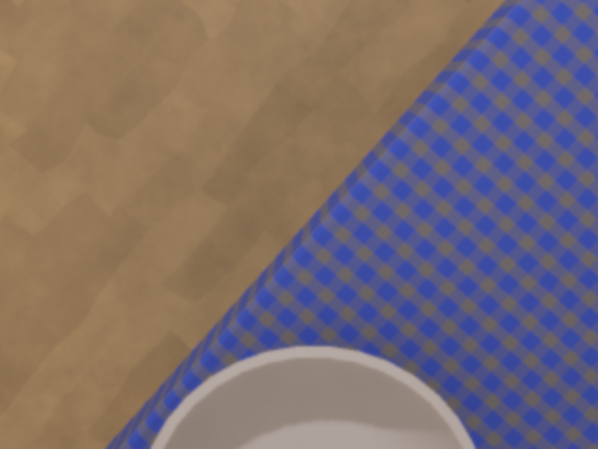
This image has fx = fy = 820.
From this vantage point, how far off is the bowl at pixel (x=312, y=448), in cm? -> It's roughly 24.9 cm from the lens.
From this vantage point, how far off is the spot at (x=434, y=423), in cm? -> It's roughly 23.1 cm from the lens.
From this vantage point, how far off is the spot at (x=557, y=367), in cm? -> It's roughly 24.7 cm from the lens.
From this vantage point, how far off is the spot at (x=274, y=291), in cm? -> It's roughly 24.4 cm from the lens.
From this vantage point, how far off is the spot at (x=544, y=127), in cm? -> It's roughly 23.3 cm from the lens.
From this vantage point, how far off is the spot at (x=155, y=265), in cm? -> It's roughly 103.4 cm from the lens.
